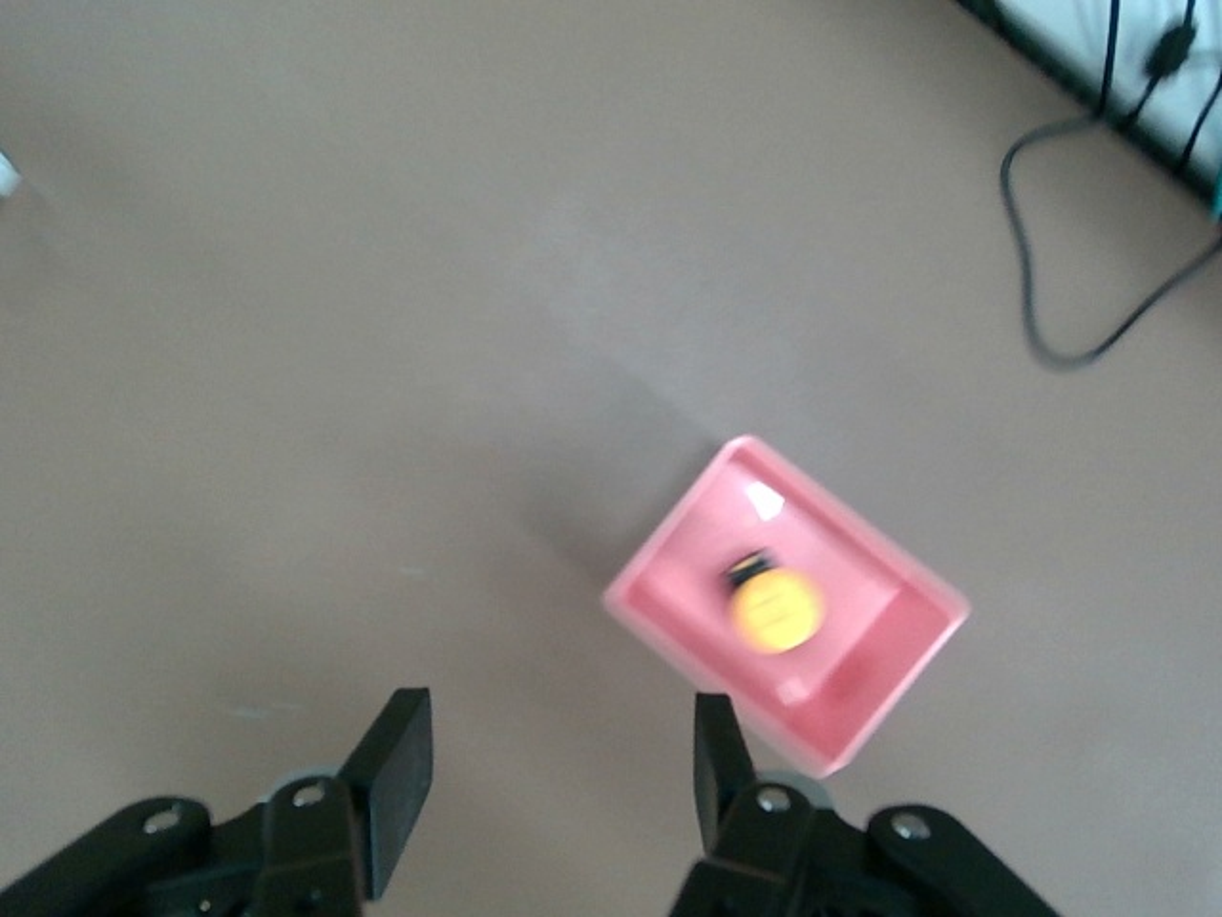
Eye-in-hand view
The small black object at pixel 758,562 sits 429 mm from the camera.
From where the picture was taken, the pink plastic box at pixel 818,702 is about 423 mm away.
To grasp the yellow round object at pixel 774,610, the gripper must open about 43 mm.
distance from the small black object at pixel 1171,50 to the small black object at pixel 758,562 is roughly 367 mm
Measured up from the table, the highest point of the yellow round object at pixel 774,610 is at 80 mm.
